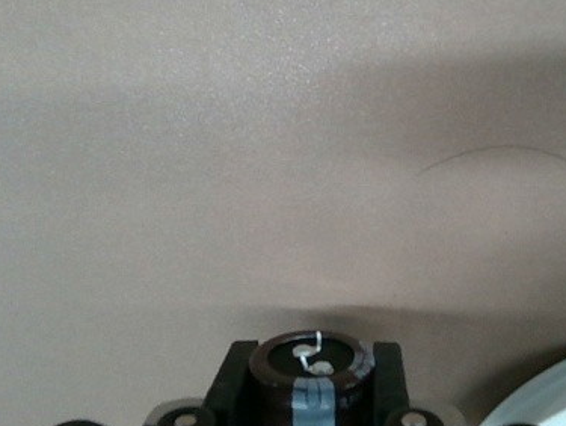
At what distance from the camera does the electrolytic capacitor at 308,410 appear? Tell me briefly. The electrolytic capacitor at 308,410 sits about 13.0 centimeters away.
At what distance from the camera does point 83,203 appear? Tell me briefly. Point 83,203 sits about 19.8 centimeters away.
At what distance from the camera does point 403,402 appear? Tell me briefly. Point 403,402 sits about 13.0 centimeters away.
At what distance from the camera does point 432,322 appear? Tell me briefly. Point 432,322 sits about 17.3 centimeters away.
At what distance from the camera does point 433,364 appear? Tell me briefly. Point 433,364 sits about 17.6 centimeters away.
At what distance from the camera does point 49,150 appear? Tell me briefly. Point 49,150 sits about 19.8 centimeters away.
